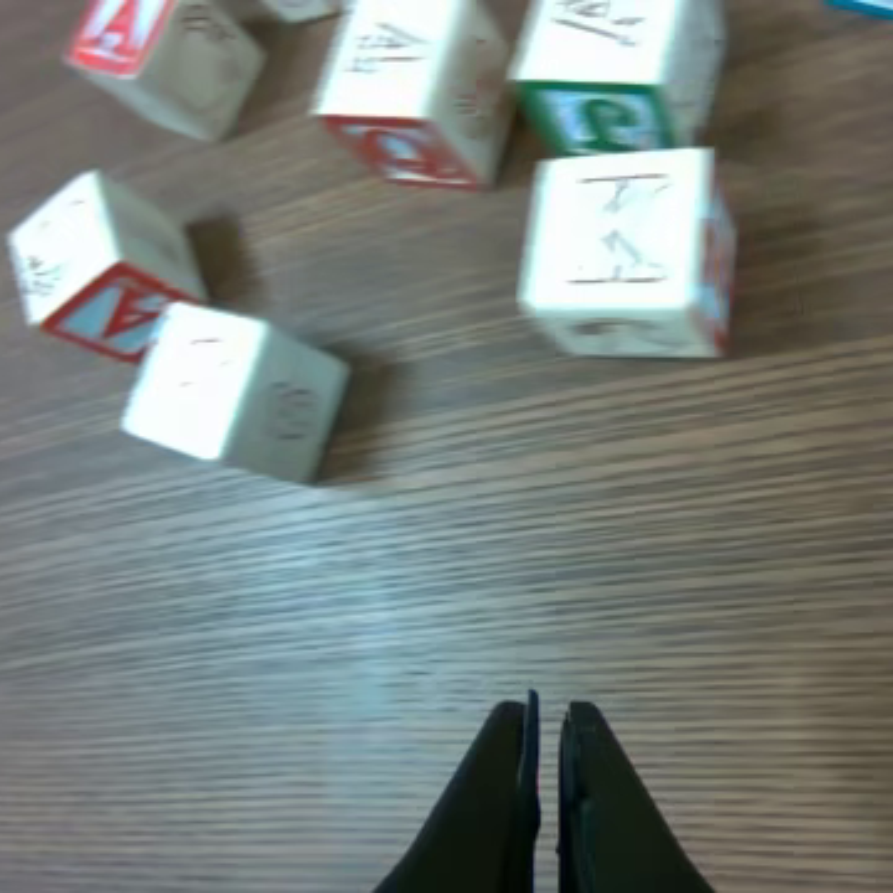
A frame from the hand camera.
Wedging a spacer between the larger-looking cube located at column 631, row 256 and the red-lettered cube located at column 100, row 251, should it be placed just left or right of the larger-looking cube located at column 631, row 256 in the image?
A) right
B) left
B
Pulling the green-faced cube located at column 618, row 58 to centre it in the picture: is the leading edge its left or right side?
A) right
B) left
B
If this photo were printed on clear film and viewed from the front, would the larger-looking cube located at column 631, row 256 be on the right or left of the red-lettered cube located at column 100, row 251?
A) left
B) right
B
